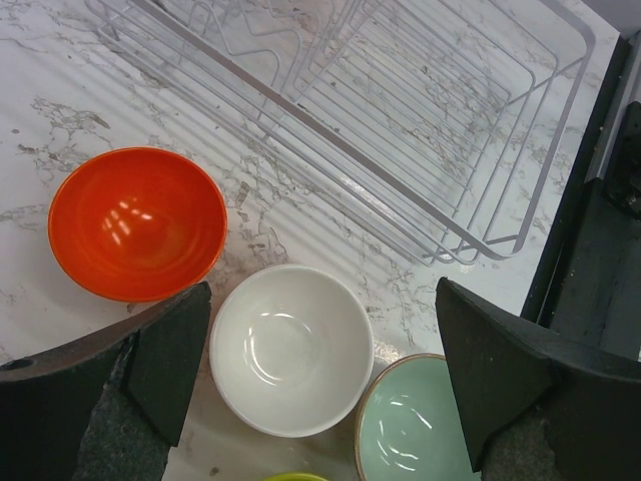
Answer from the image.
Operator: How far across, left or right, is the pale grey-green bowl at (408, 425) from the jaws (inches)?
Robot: Around 2.6 in right.
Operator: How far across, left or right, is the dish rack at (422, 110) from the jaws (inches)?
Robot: Around 4.4 in right.
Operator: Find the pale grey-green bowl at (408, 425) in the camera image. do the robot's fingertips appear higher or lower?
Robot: The robot's fingertips are higher in the camera image.
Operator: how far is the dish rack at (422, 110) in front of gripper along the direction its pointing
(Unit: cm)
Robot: About 32.3 cm.
